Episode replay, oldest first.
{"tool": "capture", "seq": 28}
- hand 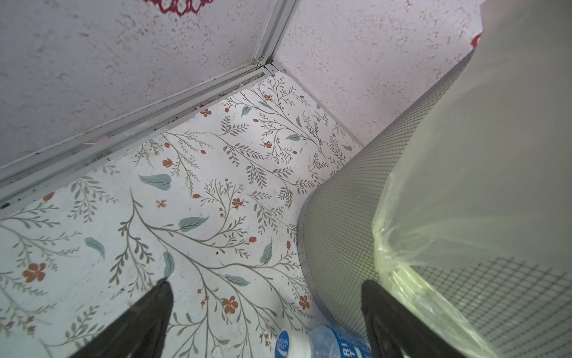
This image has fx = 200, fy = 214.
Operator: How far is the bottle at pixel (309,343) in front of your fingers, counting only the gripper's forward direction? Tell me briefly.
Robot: 3cm more.
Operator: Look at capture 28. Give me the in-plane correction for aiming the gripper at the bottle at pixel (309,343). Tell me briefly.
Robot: 3cm to the right and 12cm down in the gripper frame.
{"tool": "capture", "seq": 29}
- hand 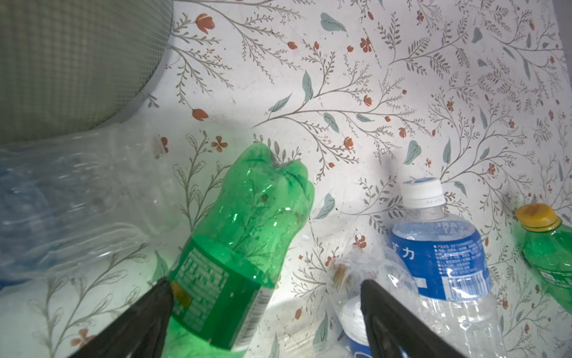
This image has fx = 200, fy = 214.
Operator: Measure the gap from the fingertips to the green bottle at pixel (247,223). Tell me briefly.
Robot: Around 3cm to the green bottle at pixel (247,223).
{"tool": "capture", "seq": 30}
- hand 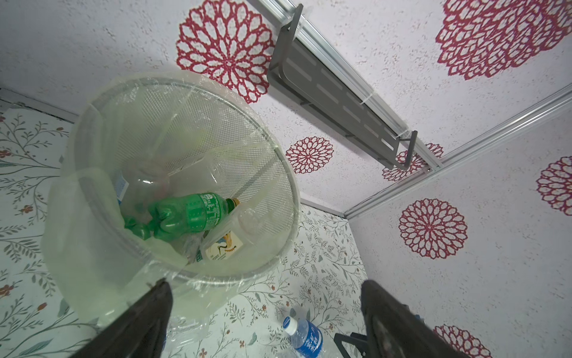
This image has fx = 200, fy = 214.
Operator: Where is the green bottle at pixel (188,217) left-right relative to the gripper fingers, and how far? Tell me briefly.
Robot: Close to 13cm to the left.
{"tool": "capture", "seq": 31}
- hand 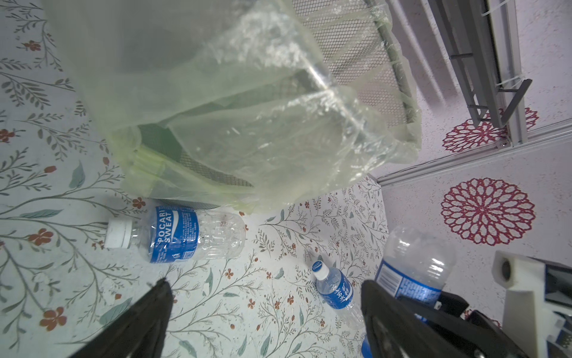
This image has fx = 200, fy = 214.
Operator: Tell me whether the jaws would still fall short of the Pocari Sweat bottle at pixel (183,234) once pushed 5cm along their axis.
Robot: Yes.
